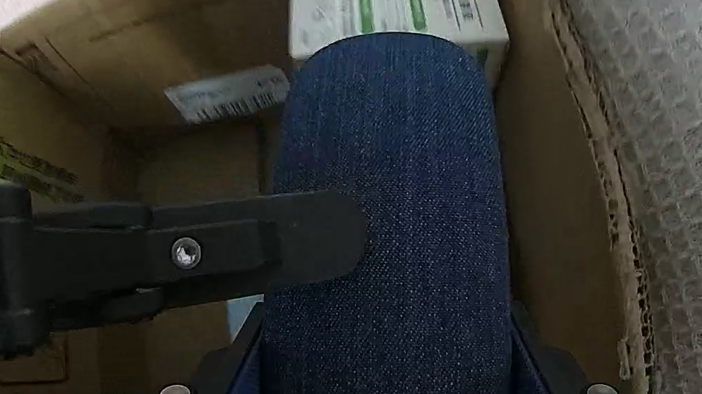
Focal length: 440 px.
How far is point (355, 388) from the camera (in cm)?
9.3
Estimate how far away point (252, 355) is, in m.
0.095
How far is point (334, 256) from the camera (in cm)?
8.9
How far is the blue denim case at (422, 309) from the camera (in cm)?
10.5
